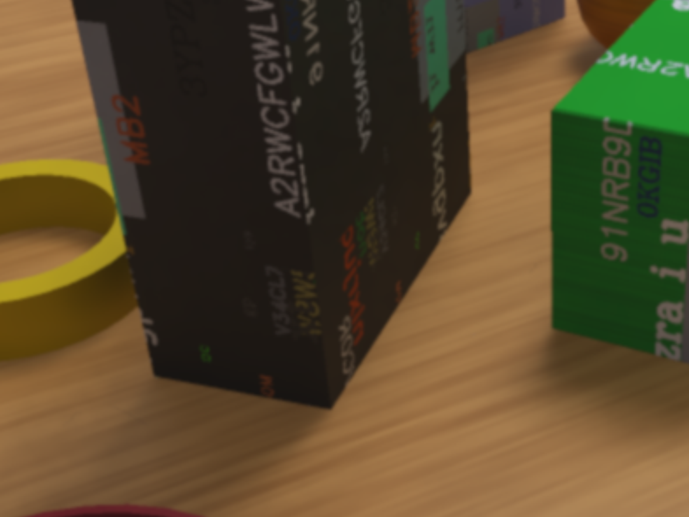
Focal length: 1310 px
### Quick sanity check: the spot at pixel (30, 205) more than 1 m out from the camera? Yes or no?
No.

### What distance separates the spot at pixel (572, 69) from the camera? Give it in metres.
Roughly 0.626 m.

### I'd like the distance from the camera to the spot at pixel (463, 56). Give it in metres.
Roughly 0.499 m.

